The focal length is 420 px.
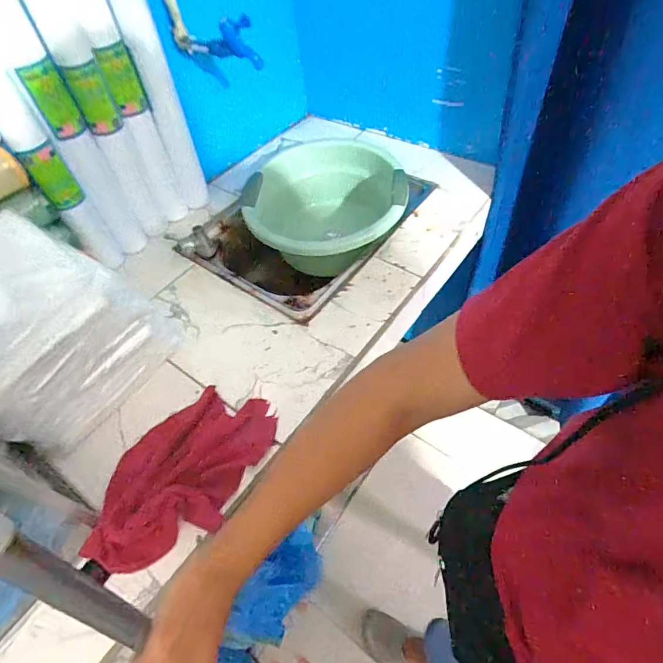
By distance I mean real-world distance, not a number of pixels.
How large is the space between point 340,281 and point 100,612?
58.5cm

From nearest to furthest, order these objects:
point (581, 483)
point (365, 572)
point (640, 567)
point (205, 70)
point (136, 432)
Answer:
point (640, 567)
point (581, 483)
point (136, 432)
point (205, 70)
point (365, 572)

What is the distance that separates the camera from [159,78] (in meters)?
0.752

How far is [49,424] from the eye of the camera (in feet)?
1.901

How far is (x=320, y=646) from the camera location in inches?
42.46

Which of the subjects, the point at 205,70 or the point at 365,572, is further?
the point at 365,572

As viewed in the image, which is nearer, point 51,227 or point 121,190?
point 51,227

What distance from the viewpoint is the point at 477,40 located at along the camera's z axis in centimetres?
68.0

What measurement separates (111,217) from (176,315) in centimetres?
23.4

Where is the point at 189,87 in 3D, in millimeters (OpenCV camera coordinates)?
(-311, -534, 923)

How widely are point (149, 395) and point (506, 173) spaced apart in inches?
33.58

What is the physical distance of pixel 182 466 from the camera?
0.573m

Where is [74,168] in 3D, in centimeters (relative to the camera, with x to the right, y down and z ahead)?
(-43.2, -27.5, 71.2)

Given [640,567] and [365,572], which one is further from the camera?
[365,572]

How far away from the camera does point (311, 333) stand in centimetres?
71.2

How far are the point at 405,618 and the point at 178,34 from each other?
1438mm

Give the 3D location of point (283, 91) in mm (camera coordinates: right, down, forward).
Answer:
(-120, -605, 1064)

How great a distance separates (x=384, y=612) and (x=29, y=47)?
1402 millimetres

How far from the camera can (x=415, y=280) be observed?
0.776m

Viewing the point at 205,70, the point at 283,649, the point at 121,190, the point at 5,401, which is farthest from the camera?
the point at 283,649

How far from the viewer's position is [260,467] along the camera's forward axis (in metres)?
0.581

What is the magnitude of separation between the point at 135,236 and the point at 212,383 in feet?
1.259

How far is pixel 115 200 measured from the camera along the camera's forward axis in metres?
0.793
